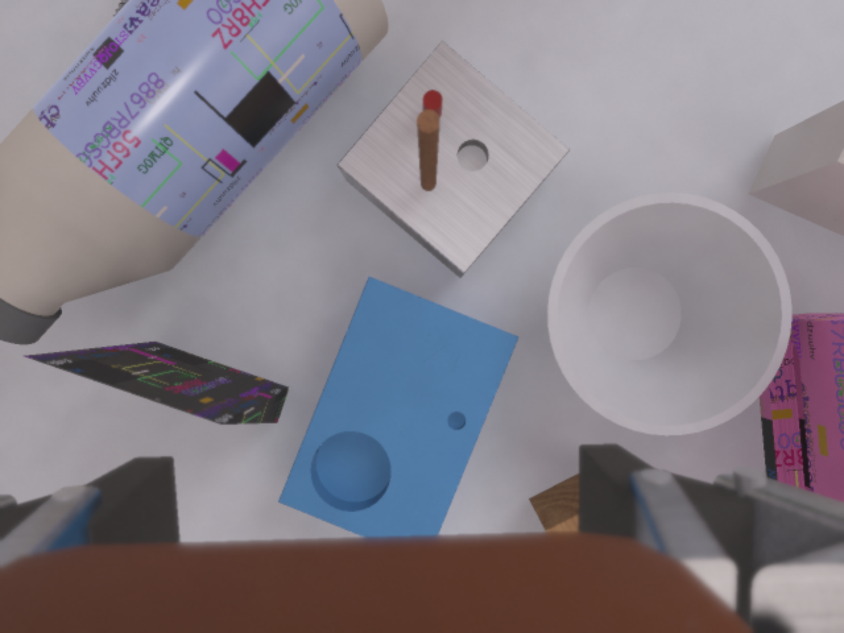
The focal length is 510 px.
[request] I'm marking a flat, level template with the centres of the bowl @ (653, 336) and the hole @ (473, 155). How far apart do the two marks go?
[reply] 4in
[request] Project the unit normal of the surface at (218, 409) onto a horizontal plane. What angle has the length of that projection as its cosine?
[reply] 0°
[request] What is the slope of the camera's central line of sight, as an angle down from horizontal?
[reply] 89°
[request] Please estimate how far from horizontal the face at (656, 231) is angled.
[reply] 56°
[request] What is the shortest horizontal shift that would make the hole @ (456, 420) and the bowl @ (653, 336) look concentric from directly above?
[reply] 3in
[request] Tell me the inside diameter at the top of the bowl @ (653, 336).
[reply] 3in
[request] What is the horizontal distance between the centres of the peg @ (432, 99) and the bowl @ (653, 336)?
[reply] 5in
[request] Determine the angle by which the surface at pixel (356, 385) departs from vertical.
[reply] 90°
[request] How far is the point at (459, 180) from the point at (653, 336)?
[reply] 4in
